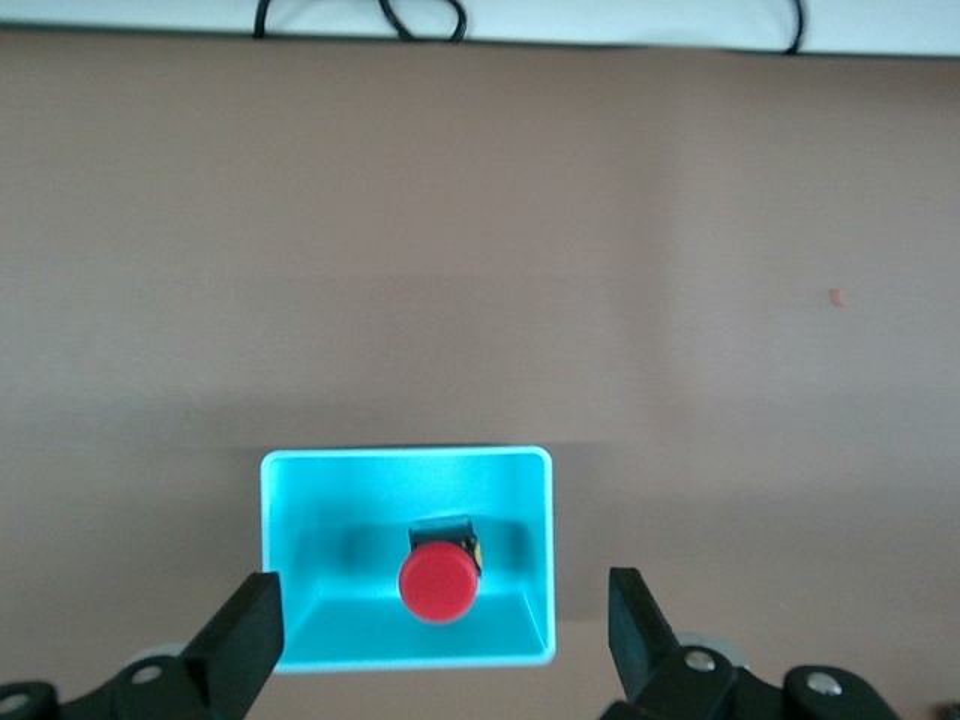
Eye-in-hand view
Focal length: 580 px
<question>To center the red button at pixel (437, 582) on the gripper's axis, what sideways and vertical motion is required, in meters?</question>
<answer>left 0.013, down 0.051</answer>
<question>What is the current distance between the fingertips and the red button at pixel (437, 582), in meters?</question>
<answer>0.120</answer>
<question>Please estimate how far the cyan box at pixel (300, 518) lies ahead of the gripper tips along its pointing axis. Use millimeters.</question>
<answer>165</answer>
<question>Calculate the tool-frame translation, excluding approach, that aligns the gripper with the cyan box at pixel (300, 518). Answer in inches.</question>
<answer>left 3.8, down 1.6</answer>
